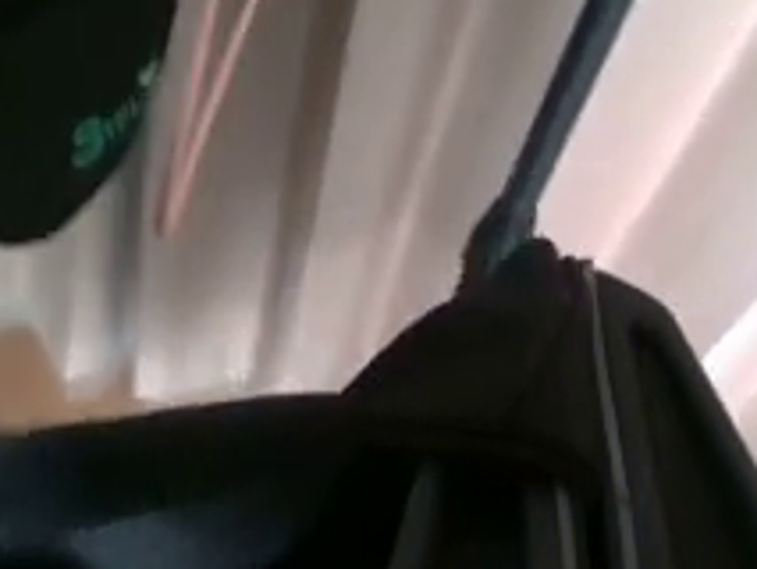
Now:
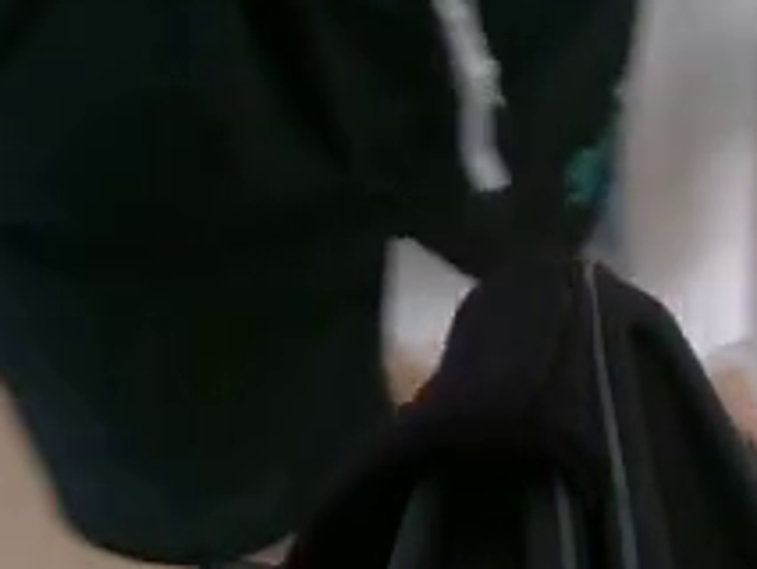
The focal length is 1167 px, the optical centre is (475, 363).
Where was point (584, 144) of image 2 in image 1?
[98, 113]
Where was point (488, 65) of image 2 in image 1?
out of view
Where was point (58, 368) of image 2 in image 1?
out of view
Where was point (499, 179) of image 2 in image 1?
out of view
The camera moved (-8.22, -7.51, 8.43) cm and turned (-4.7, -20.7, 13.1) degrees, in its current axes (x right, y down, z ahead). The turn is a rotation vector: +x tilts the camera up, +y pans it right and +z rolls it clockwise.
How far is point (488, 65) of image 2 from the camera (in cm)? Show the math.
Same point in image 1: out of view, so can't triangulate
Depth: about 57.7 cm
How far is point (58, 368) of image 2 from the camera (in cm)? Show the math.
Same point in image 1: out of view, so can't triangulate
Depth: about 46.4 cm
